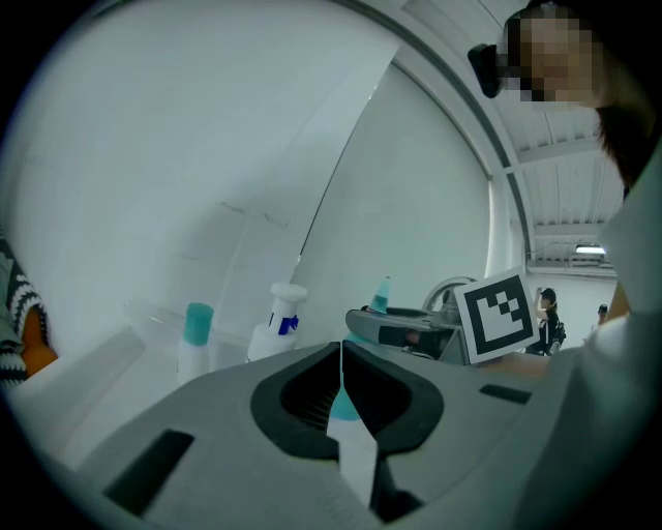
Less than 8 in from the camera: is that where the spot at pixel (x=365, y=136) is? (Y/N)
N
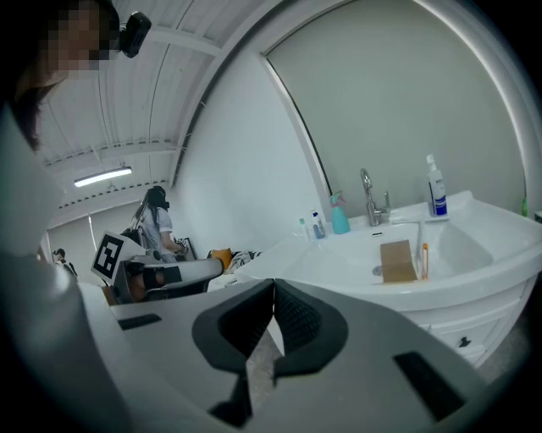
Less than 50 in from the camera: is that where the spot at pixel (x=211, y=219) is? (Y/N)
N
